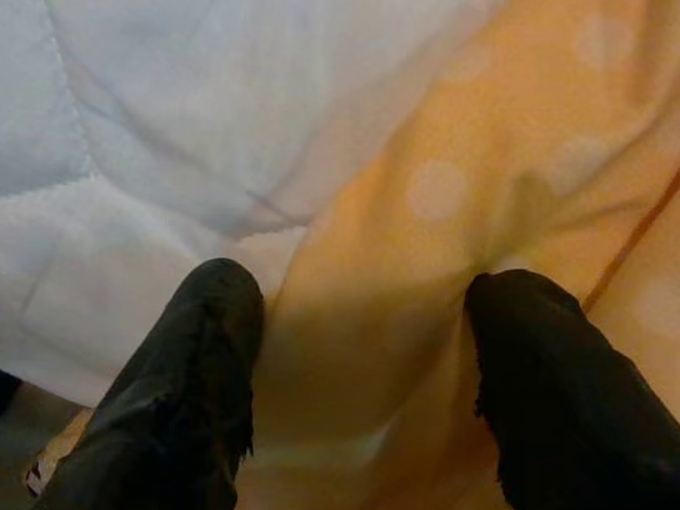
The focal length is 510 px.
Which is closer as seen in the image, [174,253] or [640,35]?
[640,35]

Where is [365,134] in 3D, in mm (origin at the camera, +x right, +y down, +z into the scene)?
(5, -25, 106)

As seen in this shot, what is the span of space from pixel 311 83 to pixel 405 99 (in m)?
0.020

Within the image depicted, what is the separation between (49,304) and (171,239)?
0.119 feet

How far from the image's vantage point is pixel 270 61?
10.4cm

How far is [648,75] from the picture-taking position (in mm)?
91

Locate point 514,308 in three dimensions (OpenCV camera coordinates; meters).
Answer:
(0.028, 0.009, 0.084)

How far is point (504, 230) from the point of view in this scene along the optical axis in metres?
0.094

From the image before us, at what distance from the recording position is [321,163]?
0.106m

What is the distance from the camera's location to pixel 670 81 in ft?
0.297

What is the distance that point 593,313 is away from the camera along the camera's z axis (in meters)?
0.101

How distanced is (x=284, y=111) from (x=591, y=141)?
59 mm

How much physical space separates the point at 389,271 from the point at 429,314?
11 millimetres

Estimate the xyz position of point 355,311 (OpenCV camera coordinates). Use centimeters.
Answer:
(0.3, 1.1, 9.7)

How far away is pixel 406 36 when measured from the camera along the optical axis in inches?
4.11

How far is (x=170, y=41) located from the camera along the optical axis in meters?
0.102

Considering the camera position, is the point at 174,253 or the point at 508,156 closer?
the point at 508,156

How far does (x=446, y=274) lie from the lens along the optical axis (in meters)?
0.095

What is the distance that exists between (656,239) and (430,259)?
4.3 cm

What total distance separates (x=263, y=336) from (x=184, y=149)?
4.3 cm
